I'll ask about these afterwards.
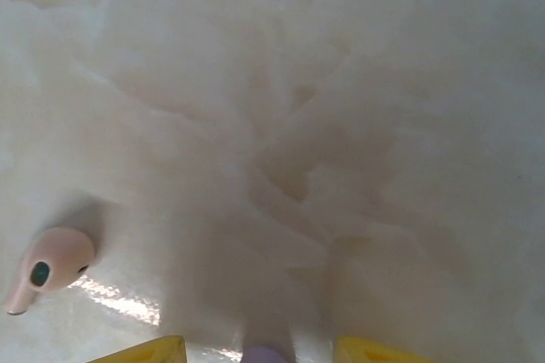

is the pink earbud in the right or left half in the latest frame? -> left
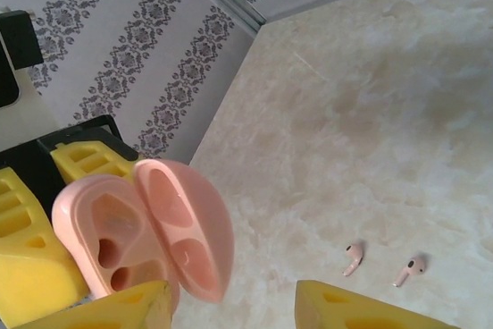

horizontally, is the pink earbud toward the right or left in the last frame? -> right
